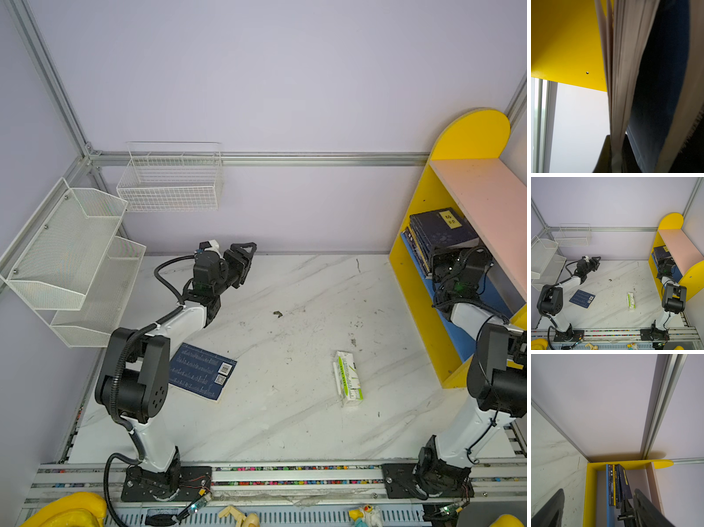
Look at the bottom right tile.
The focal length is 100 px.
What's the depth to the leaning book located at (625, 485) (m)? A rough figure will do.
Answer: Depth: 0.61 meters.
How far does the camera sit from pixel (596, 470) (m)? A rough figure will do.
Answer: It's roughly 0.79 meters from the lens.
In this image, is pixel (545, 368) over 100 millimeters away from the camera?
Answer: yes
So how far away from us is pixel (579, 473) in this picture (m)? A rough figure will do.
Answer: Approximately 0.52 meters.
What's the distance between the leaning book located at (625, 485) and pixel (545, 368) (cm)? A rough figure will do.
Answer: approx 62 centimeters
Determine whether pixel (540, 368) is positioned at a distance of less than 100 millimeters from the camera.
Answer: no
